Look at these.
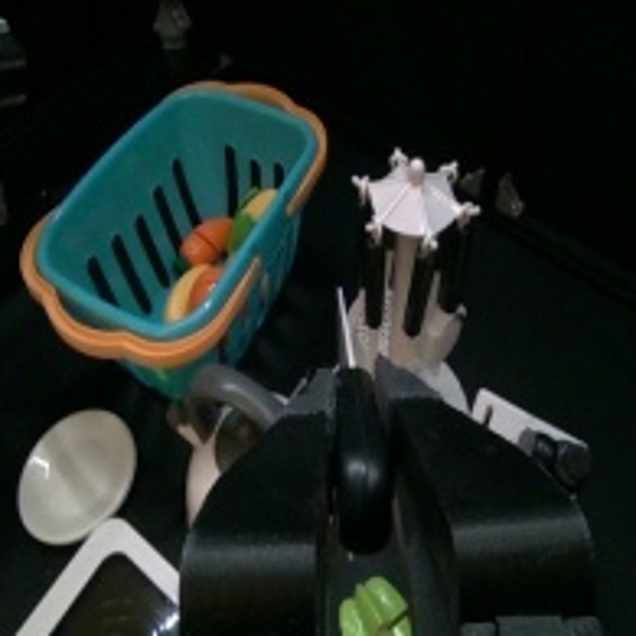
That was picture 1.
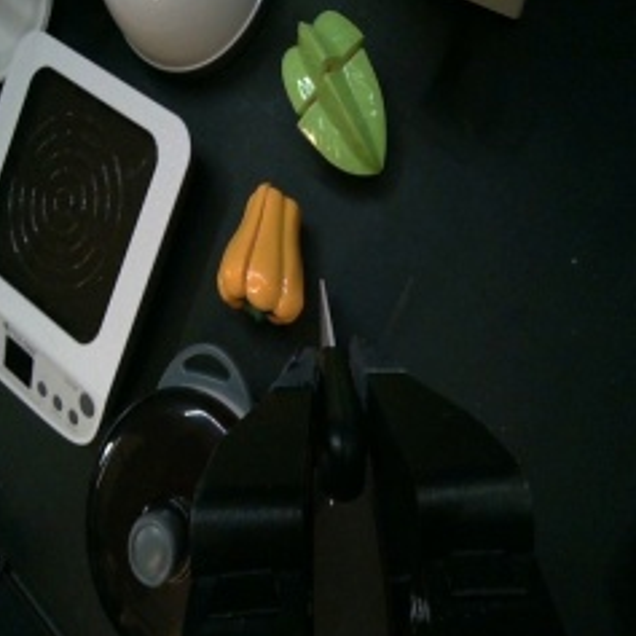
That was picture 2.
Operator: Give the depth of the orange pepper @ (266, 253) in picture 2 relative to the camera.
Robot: 9.1 in
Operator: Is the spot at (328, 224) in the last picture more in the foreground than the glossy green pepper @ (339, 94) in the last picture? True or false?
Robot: false
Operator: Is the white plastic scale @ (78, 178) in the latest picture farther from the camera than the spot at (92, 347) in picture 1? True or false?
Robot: false
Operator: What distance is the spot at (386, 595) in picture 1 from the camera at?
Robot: 13.9 in
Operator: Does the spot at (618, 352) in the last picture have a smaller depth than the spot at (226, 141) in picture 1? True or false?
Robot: true
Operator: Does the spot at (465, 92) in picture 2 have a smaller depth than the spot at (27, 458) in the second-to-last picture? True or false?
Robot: true
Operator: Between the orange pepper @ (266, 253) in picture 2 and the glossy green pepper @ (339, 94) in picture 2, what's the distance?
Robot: 2.9 in
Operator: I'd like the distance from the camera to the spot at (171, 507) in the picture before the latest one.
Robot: 17.2 in
